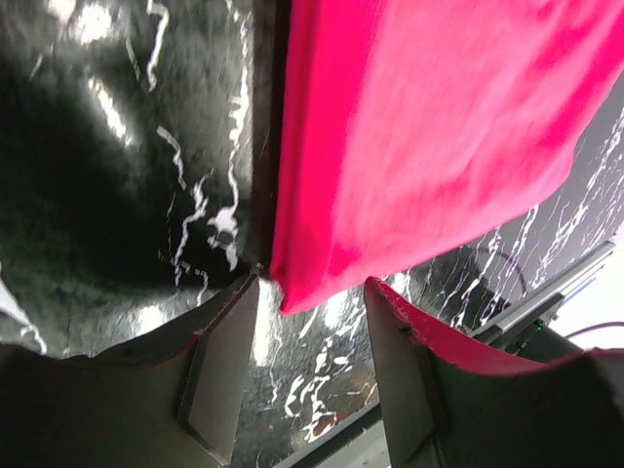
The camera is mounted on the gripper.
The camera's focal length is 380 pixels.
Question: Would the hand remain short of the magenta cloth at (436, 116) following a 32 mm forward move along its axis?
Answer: Yes

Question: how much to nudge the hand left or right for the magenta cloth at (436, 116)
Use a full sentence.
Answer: Taken left-right from the claw, the magenta cloth at (436, 116) is located 4.9 cm right.

